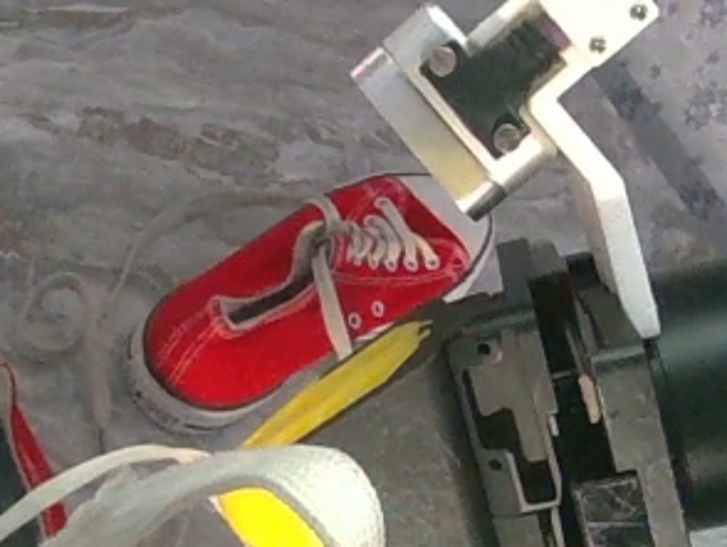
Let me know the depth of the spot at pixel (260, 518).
219 millimetres
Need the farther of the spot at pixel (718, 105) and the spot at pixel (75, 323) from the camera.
the spot at pixel (718, 105)
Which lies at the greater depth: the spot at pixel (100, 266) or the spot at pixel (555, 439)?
the spot at pixel (100, 266)
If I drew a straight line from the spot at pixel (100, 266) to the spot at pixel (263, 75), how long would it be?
200 millimetres
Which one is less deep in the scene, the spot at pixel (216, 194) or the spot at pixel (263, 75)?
the spot at pixel (216, 194)
